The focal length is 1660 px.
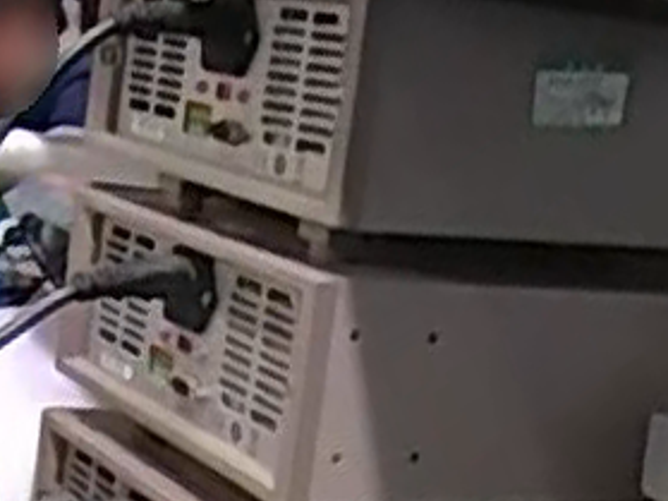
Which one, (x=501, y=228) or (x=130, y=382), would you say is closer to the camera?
(x=501, y=228)

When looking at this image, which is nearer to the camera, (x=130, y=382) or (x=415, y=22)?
(x=415, y=22)

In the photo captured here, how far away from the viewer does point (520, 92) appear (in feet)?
2.05

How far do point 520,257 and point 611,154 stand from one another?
5.5 centimetres

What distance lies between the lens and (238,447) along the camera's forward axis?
2.185ft

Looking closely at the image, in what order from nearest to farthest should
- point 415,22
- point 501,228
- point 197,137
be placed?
point 415,22 → point 501,228 → point 197,137

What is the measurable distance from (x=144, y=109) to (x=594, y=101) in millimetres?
223

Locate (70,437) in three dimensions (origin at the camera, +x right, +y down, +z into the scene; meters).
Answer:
(-0.124, 0.088, 0.780)

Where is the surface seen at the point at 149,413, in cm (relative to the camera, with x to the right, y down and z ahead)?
(-8.2, 7.3, 73.7)

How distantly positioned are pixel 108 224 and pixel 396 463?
206mm

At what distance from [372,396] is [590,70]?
150 millimetres

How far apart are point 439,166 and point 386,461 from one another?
0.12 metres

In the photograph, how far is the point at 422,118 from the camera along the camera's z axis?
1.977 feet

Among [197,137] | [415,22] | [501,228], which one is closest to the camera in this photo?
[415,22]

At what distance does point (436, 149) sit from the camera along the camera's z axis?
61.5 centimetres

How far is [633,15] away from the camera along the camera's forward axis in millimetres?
648

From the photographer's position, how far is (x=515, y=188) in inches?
25.34

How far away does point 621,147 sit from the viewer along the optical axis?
0.66 meters

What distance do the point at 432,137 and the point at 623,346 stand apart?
14.5 cm

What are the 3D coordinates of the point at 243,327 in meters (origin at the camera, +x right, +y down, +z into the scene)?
(-0.037, 0.031, 0.672)

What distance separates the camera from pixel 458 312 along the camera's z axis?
642mm

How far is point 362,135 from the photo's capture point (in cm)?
59.0

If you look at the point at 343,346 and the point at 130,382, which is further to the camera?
the point at 130,382
